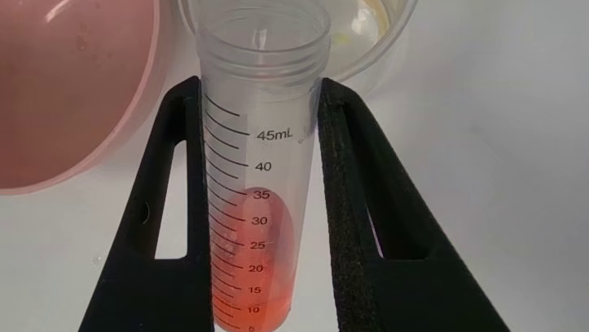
what is distance of the spot at pixel (28, 133) to the camera
Report lengths in m.
Answer:
0.273
What's the range from the camera to the tube @ (257, 210), in m?
Answer:
0.131
So how far away from us is the spot at pixel (397, 186) in this picture, in m?
Answer:
0.096
